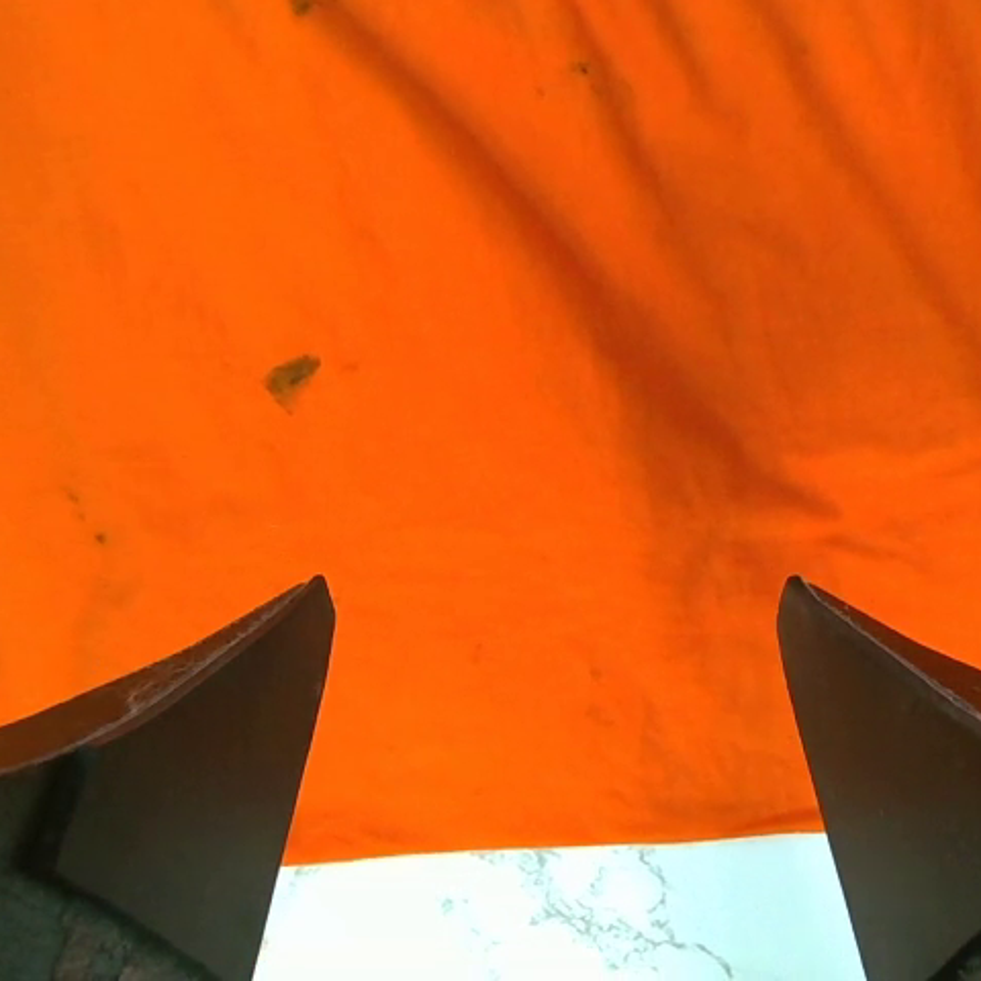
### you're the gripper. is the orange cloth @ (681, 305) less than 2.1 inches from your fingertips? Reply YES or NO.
NO

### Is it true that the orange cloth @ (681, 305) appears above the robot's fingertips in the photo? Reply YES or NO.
YES

